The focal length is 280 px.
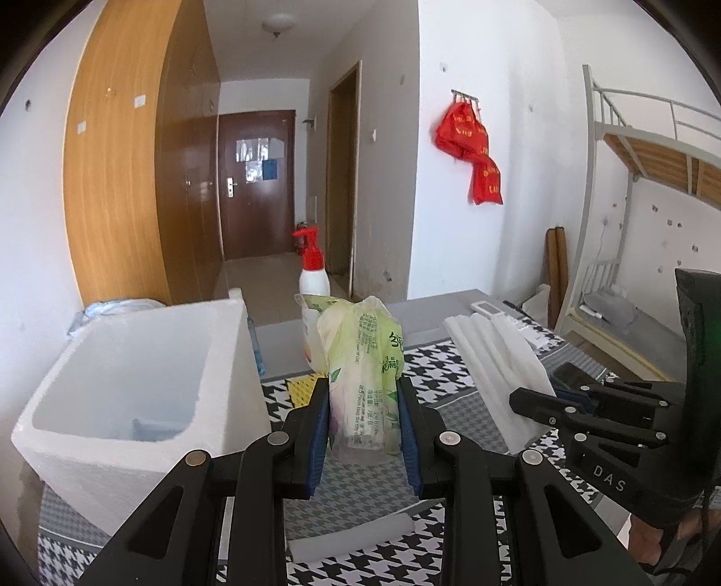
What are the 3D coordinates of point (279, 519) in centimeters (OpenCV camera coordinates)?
(-2.1, 5.1, 5.3)

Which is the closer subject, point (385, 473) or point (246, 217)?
point (385, 473)

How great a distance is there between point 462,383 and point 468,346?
205mm

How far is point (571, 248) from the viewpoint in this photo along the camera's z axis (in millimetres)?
2082

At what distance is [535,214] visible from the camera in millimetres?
1708

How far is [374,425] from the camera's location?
0.095m

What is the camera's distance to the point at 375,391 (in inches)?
4.08

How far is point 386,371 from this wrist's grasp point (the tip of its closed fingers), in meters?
0.021

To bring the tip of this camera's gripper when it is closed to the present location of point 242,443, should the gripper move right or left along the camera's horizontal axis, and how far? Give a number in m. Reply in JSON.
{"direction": "left", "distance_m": 0.067}

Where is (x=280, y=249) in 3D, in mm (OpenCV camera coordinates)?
(-1156, -912, 3732)

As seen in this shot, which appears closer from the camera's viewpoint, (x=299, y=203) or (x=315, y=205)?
(x=315, y=205)

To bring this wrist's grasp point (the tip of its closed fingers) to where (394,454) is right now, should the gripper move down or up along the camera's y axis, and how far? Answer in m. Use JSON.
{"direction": "down", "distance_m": 0.018}

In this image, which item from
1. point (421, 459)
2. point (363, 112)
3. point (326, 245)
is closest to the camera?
point (421, 459)

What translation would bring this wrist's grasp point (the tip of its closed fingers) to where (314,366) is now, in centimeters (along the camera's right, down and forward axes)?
(-6.8, 4.0, 25.3)

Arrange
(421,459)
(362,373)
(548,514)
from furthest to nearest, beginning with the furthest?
(362,373) > (421,459) > (548,514)

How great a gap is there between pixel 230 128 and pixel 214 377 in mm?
3897

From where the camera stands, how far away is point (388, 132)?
1.413 metres

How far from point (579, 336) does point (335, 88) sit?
111.10 inches

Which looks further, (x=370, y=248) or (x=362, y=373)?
(x=370, y=248)

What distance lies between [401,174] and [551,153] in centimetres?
135.0

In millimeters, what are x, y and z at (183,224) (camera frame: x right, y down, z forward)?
(-1150, -574, 1445)

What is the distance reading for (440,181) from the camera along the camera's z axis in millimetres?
1325

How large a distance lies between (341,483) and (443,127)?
146.3 cm

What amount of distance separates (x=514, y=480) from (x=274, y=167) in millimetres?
3908

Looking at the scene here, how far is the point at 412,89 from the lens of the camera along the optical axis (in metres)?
1.097

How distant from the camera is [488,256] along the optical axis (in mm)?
1684

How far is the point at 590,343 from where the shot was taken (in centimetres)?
112.1
